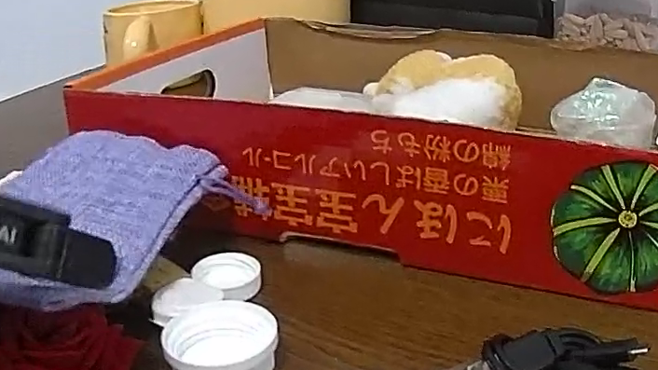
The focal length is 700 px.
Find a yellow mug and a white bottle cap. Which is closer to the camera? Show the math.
Yellow mug: pixel (133, 28), depth ≈ 55.2 cm
White bottle cap: pixel (216, 348), depth ≈ 23.1 cm
Depths: 23.1 < 55.2
Closer: white bottle cap
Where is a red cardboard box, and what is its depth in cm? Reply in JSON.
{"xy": [532, 209], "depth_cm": 27.4}
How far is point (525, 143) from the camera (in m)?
0.261
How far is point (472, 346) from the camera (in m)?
0.258
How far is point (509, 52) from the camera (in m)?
0.467
